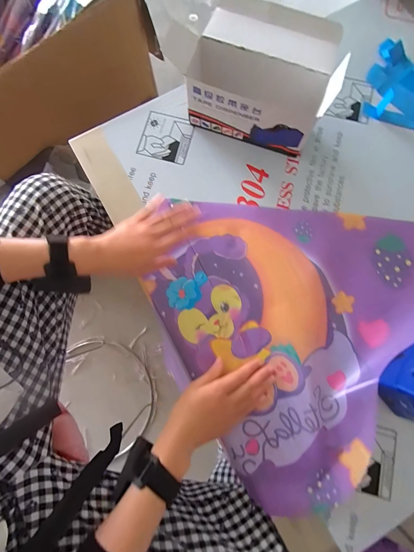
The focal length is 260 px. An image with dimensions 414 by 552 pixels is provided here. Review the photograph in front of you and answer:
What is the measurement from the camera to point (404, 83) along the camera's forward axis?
48.2 cm

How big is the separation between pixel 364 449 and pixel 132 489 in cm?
31.5

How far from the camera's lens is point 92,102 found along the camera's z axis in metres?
0.683

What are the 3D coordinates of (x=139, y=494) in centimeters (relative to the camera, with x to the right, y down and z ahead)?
(-7.9, 25.3, 32.0)

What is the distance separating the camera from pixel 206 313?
0.435 m

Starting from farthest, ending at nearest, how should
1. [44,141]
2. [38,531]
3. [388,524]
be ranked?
[44,141] > [388,524] > [38,531]

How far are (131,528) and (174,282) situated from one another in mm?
299

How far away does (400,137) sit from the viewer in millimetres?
481

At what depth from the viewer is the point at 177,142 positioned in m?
0.480

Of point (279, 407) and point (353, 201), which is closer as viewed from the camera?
point (279, 407)

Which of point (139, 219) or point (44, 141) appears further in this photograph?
point (44, 141)

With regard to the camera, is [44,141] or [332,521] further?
[44,141]

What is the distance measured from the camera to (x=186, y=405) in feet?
1.209

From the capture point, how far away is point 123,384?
86.4 cm

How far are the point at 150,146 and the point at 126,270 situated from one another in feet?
0.816

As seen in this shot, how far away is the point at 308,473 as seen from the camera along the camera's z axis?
0.401 meters

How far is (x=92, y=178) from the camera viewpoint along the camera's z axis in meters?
0.473

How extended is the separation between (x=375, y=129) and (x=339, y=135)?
0.069m

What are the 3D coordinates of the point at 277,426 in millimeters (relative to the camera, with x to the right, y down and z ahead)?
(106, 225, 409)

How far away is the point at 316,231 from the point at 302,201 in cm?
6.0

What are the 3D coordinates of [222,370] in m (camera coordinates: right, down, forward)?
(0.022, 0.140, 0.403)

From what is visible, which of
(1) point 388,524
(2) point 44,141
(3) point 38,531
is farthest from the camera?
(2) point 44,141

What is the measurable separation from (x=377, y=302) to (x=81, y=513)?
0.514 metres
